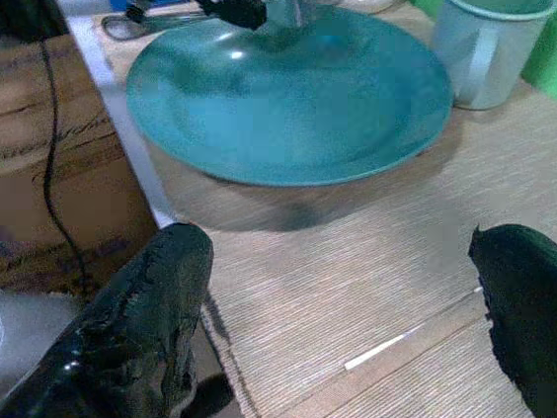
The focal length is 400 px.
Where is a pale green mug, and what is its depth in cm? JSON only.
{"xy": [488, 36], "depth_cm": 27.3}
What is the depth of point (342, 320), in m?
0.21
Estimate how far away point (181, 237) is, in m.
0.09
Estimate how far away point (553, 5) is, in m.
0.28
